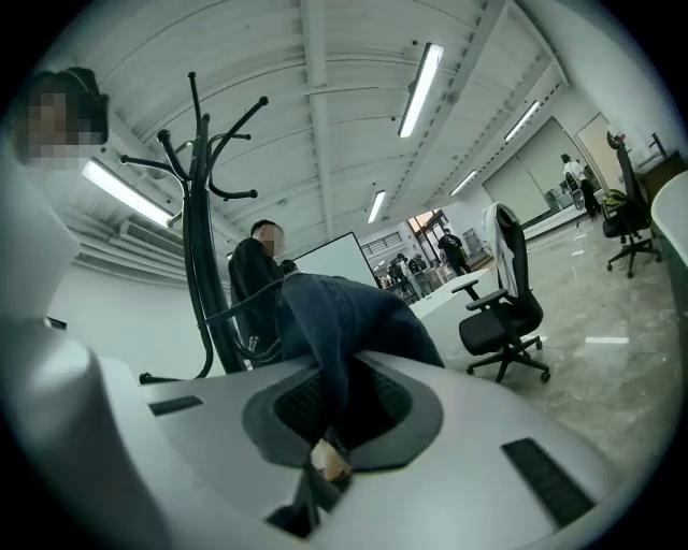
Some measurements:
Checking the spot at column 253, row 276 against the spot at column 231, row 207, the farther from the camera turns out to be the spot at column 231, row 207.
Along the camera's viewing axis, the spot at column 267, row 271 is 0.63 m out.
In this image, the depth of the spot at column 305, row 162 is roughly 2.12 m.
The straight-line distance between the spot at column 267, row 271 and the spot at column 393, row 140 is 3.02 m.
